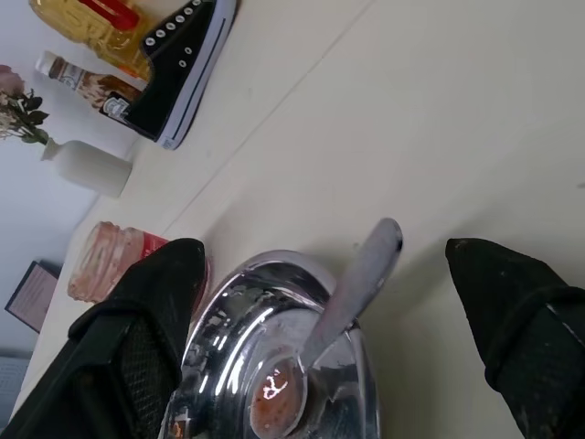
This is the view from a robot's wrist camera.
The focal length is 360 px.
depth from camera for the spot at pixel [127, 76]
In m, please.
0.609 meters
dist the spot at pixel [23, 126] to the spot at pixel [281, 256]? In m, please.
0.642 meters
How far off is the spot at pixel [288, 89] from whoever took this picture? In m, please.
0.292 meters
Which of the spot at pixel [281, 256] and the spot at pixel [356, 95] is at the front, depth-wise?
the spot at pixel [281, 256]
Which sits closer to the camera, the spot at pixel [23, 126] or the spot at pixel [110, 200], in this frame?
the spot at pixel [23, 126]
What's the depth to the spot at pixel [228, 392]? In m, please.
0.192 meters
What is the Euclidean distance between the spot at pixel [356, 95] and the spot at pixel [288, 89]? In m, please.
0.089 meters
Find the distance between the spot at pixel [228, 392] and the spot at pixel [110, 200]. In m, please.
0.626 meters
